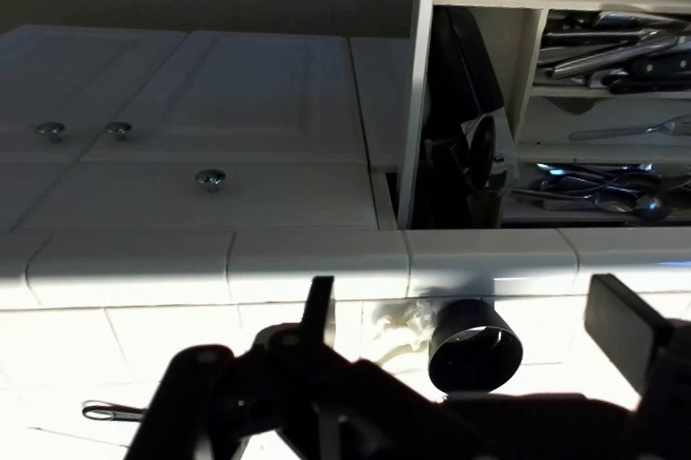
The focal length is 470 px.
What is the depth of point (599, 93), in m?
0.479
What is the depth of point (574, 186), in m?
0.569
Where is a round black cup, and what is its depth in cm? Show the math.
Pixel: (475, 347)
Edge pixels: (429, 345), (521, 345)
Span in the image = 521 - 429 = 92 px
Real span ≈ 8.4 cm
Distance = focal length * real span / span in the image = 470 * 8.4 / 92 = 42.9 cm
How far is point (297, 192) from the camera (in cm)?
51.2
